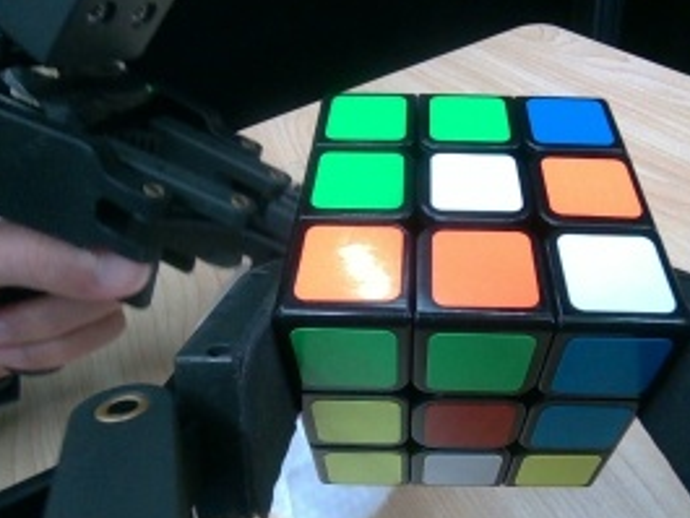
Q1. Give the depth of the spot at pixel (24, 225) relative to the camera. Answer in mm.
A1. Close to 160mm.

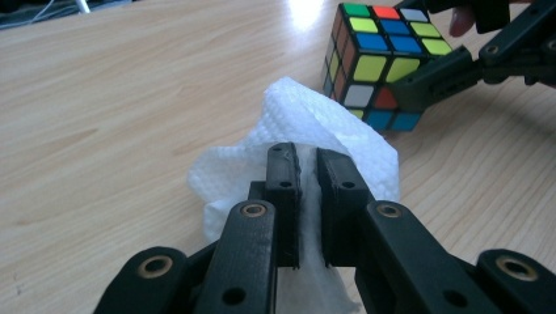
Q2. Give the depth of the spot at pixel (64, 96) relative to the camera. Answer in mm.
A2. Close to 227mm.

